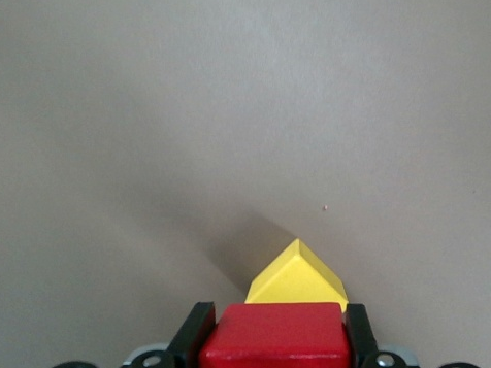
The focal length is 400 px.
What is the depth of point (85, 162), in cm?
29.8
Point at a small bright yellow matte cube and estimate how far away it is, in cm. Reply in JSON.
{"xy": [297, 277], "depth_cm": 25.3}
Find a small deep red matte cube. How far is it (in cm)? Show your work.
Location: (274, 359)
Opposite edges: (199, 359), (350, 359)
Size in the image = 350 - 199 = 151 px
True size: about 4.8 cm
Distance from the camera = focal length * true size / size in the image = 400 * 4.8 / 151 = 12.7 cm
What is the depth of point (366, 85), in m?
0.299
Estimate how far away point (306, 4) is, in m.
0.294
